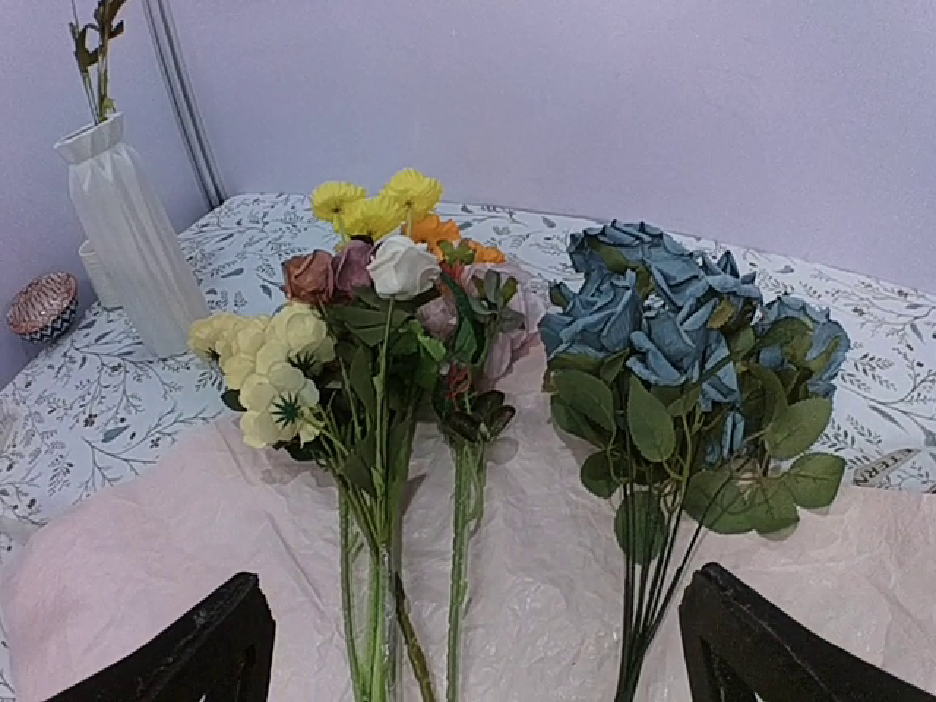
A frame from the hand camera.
1. Is the white ribbed vase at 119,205's pixel column index in the image lower than the yellow flower at 417,190's?
a. no b. yes
b
2. Suppose the white ribbed vase gets bumped leftward in the photo. Does that move it toward the centre?
a. yes b. no
b
